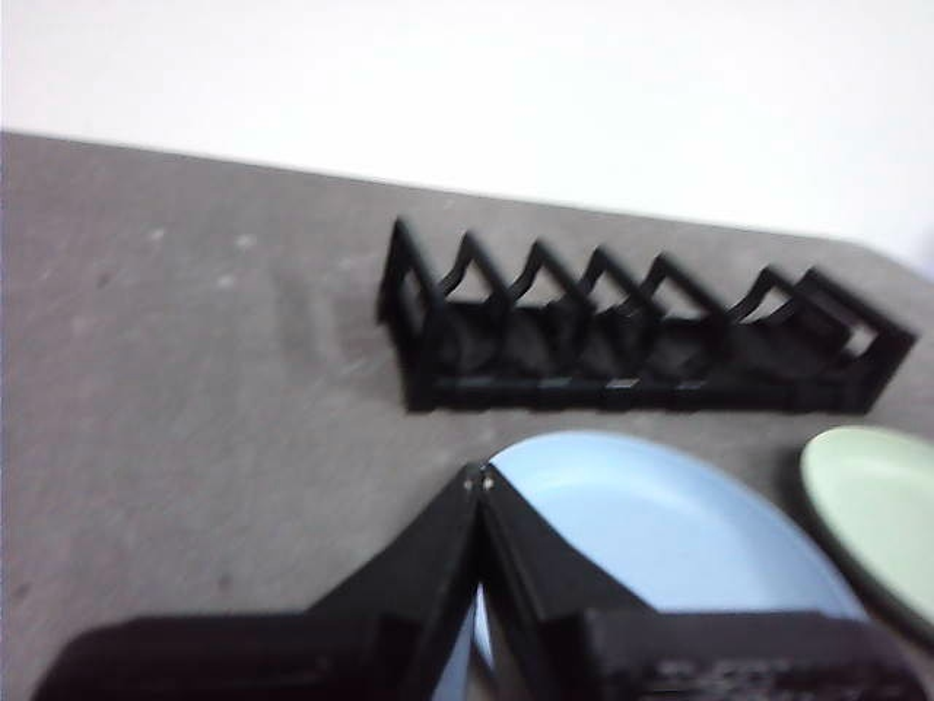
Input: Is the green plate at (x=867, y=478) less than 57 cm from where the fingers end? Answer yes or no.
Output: yes
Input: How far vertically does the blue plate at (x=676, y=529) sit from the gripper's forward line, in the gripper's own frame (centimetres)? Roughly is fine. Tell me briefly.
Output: Roughly 15 cm down.
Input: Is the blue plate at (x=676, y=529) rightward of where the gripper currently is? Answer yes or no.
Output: yes
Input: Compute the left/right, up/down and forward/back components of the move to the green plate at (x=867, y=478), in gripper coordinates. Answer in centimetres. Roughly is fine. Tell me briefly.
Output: Go 27 cm right, 17 cm down and 29 cm forward.
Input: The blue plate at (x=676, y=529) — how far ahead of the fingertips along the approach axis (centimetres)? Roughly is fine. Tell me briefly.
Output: 19 cm ahead.
